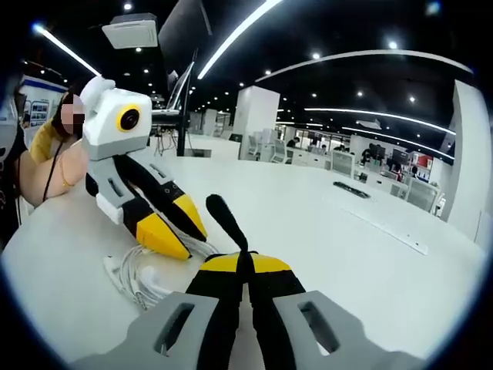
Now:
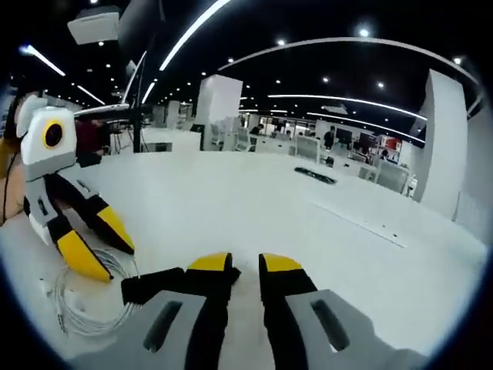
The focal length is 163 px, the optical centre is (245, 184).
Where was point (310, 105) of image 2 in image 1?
[344, 119]
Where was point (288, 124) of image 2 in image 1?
[323, 138]
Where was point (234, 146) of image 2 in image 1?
[271, 157]
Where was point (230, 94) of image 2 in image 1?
[267, 106]
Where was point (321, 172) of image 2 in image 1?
[356, 187]
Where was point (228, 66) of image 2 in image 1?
[265, 78]
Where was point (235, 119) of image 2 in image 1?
[272, 131]
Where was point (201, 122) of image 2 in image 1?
[239, 132]
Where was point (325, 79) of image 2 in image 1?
[359, 93]
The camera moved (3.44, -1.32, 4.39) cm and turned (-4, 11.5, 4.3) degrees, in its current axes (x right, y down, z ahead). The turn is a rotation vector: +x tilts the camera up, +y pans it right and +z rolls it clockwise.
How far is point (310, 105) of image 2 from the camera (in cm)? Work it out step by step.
Match in image 1: (344, 119)
Lens distortion: too large to triangulate
Estimated depth ≈ 451.6 cm
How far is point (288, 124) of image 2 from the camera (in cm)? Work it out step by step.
Match in image 1: (323, 138)
Lens distortion: too large to triangulate
Estimated depth ≈ 484.1 cm
